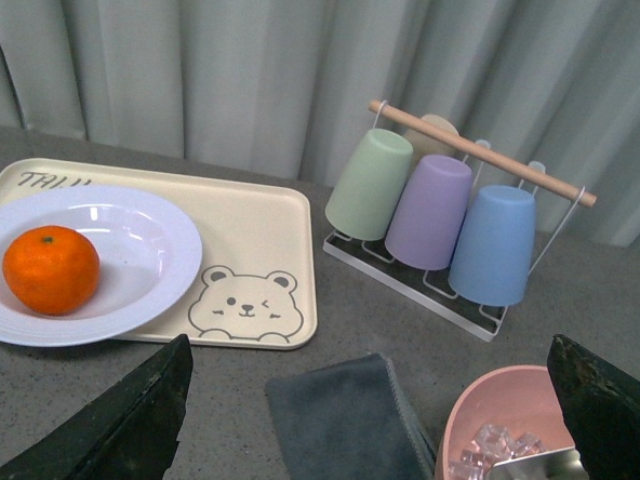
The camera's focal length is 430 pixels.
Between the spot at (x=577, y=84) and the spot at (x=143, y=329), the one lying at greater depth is the spot at (x=577, y=84).
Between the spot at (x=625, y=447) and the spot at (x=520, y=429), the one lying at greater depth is the spot at (x=520, y=429).
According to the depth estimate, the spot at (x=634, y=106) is 22.3 inches from the camera.
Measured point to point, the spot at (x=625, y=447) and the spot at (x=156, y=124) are 25.2 inches apart.
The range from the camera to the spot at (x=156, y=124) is 24.1 inches.
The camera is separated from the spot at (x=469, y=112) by 24.9 inches.
